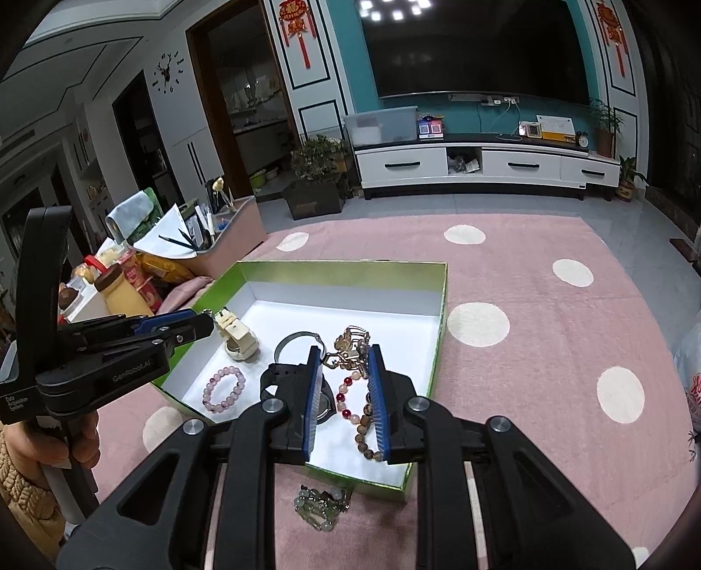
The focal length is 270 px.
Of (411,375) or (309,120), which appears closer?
(411,375)

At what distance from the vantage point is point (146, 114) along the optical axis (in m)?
2.46

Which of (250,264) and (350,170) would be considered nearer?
(250,264)

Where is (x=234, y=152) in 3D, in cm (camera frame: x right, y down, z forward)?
(-116.8, -137.0, 238.8)

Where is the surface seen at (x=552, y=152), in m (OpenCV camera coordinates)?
(1.347, -0.866, 1.224)

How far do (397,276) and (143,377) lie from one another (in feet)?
0.79

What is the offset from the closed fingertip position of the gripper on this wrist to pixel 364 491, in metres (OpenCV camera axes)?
(0.011, 0.102, 0.013)

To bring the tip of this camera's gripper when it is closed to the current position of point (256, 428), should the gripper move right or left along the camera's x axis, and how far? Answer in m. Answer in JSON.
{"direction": "left", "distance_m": 0.026}

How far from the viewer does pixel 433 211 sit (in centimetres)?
153.9

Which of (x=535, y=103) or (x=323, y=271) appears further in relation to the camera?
(x=535, y=103)

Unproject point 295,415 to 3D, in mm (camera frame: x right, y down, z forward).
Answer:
(-16, 40, 76)

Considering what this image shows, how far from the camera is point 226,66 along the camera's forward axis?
106.34 inches

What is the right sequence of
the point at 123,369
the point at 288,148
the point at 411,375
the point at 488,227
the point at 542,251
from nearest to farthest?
the point at 123,369 < the point at 411,375 < the point at 542,251 < the point at 488,227 < the point at 288,148

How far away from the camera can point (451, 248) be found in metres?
0.40

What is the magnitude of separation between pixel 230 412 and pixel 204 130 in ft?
9.10

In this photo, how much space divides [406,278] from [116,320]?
27.3 centimetres

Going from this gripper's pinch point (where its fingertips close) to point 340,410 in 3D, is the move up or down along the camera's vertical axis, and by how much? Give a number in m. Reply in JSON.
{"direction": "down", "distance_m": 0.077}

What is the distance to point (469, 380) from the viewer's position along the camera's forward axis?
8.71 inches

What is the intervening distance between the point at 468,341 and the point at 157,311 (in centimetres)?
55.0

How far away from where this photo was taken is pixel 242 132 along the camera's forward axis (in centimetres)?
263.3

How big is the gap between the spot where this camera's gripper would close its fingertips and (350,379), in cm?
13.1

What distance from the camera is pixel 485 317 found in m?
0.28

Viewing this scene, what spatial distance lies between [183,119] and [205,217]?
259.2 cm

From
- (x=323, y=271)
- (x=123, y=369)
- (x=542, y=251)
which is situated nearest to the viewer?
(x=123, y=369)

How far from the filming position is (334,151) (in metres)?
1.81

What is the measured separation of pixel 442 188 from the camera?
168.9 centimetres

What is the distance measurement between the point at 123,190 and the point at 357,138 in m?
3.18
